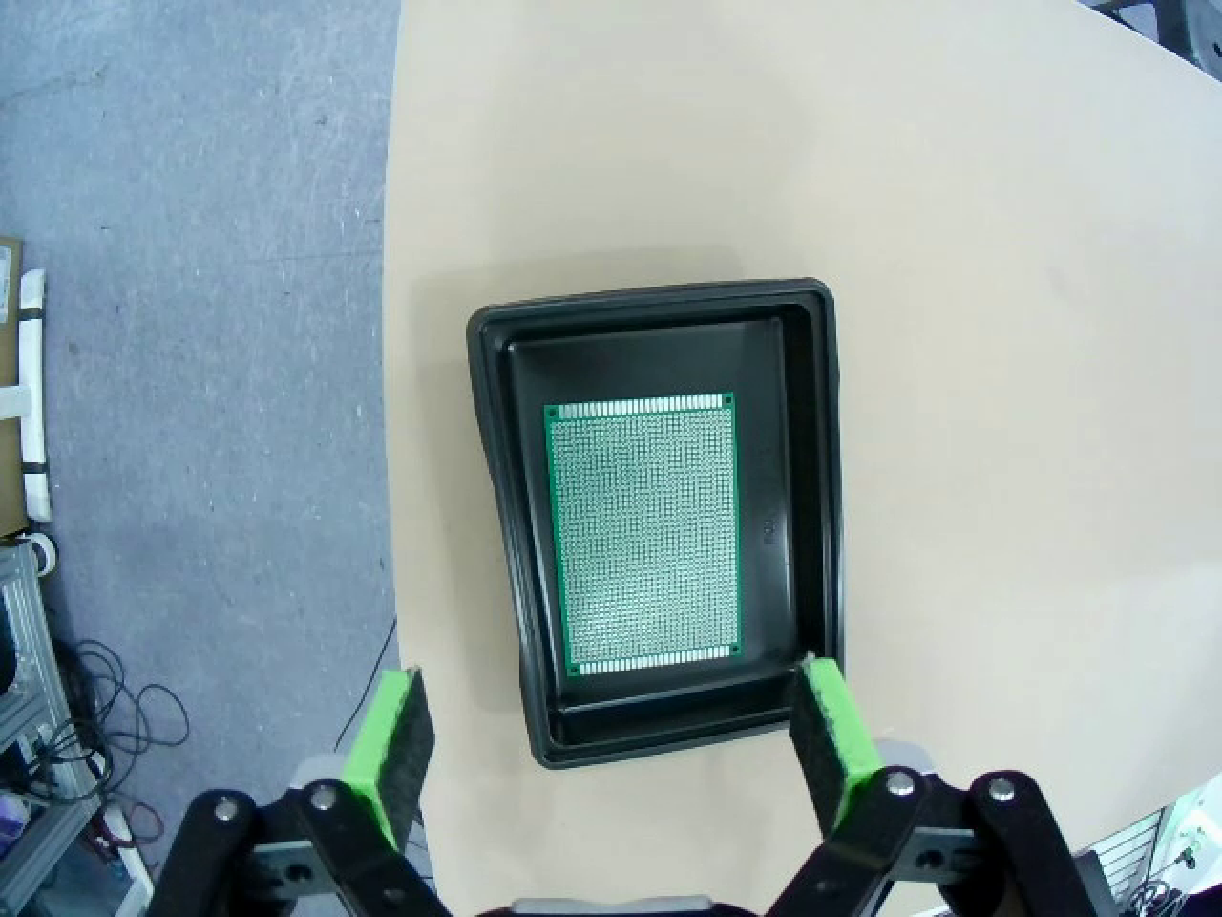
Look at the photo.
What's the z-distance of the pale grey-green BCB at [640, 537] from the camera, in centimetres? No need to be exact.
29 centimetres
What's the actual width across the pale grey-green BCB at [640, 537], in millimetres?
78 millimetres
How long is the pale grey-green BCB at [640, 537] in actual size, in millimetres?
118 millimetres
